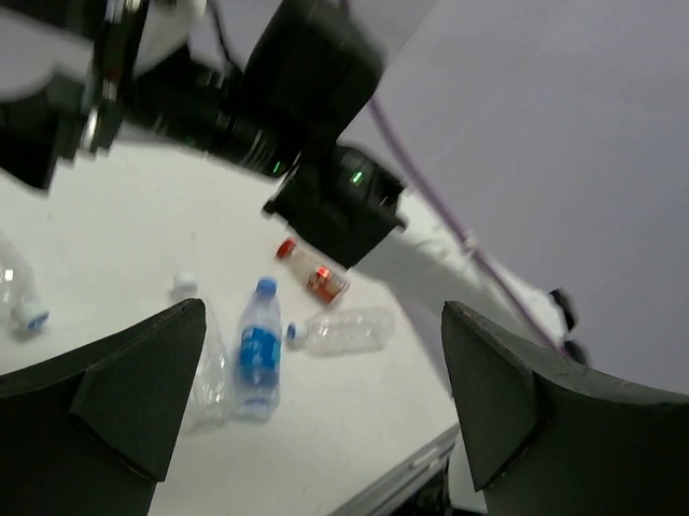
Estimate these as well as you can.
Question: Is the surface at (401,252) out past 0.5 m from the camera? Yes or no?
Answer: no

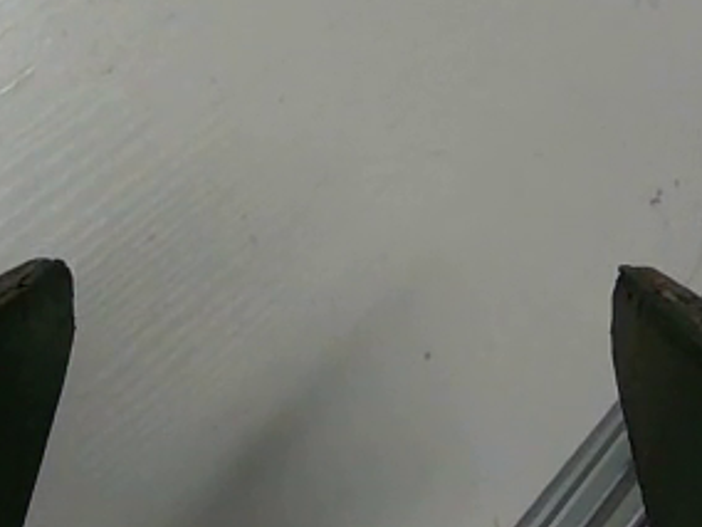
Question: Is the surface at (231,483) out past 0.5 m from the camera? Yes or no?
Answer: no

